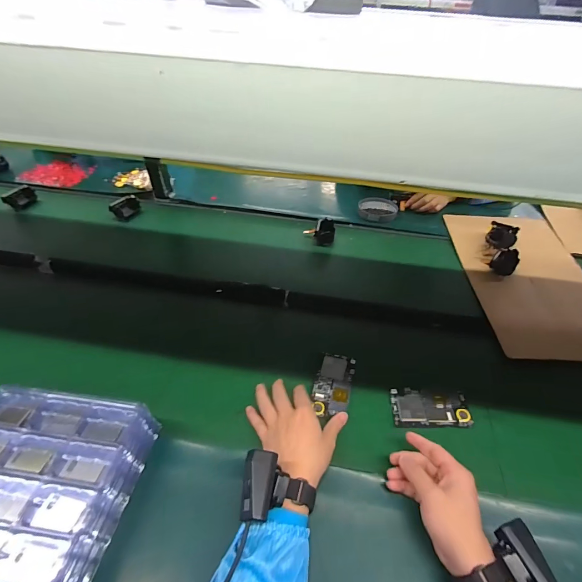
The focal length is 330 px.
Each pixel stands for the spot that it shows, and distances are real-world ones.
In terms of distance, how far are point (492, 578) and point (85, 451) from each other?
0.472 metres

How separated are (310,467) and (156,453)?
0.231 m

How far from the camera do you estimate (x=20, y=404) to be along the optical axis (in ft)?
1.548

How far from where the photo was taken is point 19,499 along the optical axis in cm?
39.1

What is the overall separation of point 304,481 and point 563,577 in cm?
34.8

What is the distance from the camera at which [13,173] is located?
1181mm

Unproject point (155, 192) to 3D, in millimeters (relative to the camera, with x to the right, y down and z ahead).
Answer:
(-383, -282, 1004)

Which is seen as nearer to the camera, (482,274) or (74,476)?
(74,476)

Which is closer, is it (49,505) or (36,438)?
(49,505)

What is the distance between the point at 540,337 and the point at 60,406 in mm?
848

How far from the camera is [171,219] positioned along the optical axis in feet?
3.231

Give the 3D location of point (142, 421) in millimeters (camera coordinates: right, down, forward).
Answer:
(-193, 174, 453)

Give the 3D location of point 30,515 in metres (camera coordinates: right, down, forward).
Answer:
(-0.275, 0.240, 0.374)

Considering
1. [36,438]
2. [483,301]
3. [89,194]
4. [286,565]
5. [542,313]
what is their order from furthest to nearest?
[89,194] > [483,301] > [542,313] > [36,438] > [286,565]

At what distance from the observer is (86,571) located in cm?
38.1

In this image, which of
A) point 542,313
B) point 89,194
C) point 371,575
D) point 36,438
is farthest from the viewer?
point 89,194

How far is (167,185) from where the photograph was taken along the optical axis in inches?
39.19

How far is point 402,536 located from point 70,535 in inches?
14.57

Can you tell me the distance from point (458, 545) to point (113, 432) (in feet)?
1.398

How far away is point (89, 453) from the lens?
0.420 m

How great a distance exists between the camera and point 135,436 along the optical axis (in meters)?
0.443

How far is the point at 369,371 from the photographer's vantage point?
0.655 meters

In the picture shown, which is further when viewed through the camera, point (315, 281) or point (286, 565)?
point (315, 281)
